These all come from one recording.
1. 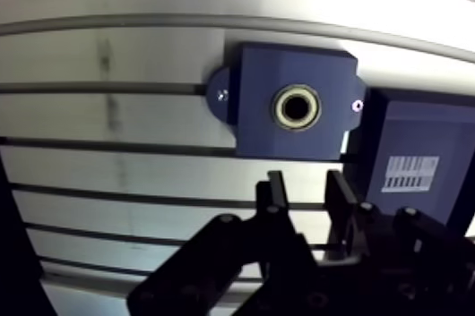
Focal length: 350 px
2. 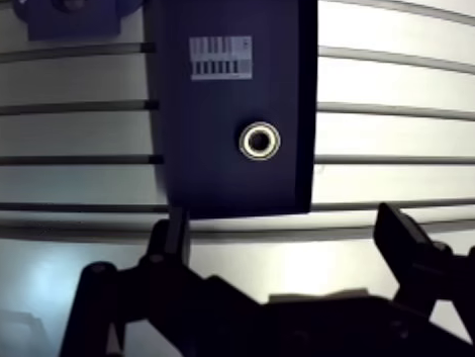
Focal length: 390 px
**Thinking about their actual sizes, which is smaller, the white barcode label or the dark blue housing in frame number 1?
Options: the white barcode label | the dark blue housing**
the white barcode label

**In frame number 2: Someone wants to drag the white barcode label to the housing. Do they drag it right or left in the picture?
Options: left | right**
left

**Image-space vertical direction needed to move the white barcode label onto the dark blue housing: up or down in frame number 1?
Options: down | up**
up

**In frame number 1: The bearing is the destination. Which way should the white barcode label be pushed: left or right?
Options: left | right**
left

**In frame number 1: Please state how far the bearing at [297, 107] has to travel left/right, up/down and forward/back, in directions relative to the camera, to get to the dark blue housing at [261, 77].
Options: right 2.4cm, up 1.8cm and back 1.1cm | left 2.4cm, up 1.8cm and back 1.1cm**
left 2.4cm, up 1.8cm and back 1.1cm

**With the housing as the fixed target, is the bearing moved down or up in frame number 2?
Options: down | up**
up

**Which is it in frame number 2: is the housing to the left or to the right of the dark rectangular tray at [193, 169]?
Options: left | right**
left

